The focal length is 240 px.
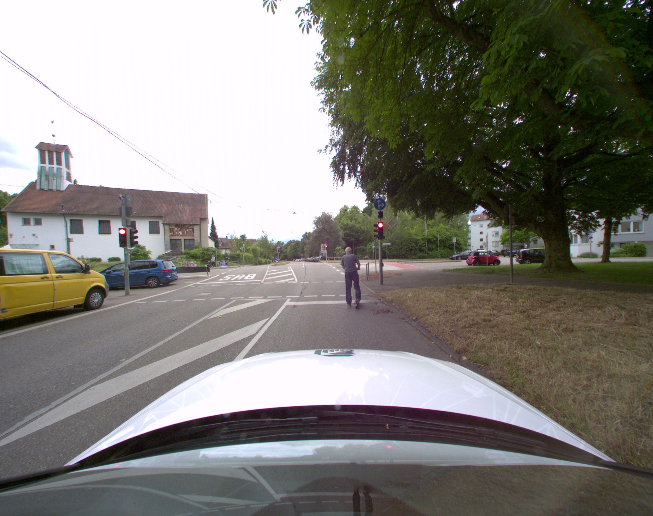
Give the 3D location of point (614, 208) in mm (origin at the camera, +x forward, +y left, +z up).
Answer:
(13593, -15759, 2637)

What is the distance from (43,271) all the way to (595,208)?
23.4m

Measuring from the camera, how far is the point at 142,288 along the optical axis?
1388 cm

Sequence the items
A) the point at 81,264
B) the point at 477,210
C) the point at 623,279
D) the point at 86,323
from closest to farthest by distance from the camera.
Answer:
the point at 86,323, the point at 81,264, the point at 623,279, the point at 477,210

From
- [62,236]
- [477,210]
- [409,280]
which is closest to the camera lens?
[409,280]

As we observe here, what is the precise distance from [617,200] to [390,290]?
1114 centimetres

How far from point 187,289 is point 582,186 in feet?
71.4

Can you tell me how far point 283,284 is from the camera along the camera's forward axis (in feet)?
43.4

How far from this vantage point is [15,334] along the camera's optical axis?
541 cm

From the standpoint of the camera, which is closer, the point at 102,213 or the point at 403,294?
the point at 403,294

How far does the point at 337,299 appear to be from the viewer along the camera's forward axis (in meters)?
8.54

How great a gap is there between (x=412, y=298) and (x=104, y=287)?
10.3 m

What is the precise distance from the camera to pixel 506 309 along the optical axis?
15.7 ft

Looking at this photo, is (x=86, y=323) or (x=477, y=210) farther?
(x=477, y=210)

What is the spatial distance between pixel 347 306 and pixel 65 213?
5026 cm

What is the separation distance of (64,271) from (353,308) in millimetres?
8615

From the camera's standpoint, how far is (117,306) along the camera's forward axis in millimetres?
8420

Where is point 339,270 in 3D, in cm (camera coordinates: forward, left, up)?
(2213, -74, -129)

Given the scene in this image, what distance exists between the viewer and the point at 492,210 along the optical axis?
14.7 metres

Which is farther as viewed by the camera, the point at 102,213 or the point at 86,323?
the point at 102,213

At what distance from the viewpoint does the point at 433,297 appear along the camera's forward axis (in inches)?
272

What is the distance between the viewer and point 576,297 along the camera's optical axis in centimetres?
545

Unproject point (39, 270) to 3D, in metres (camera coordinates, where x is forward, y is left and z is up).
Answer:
(6.48, 7.72, -0.37)
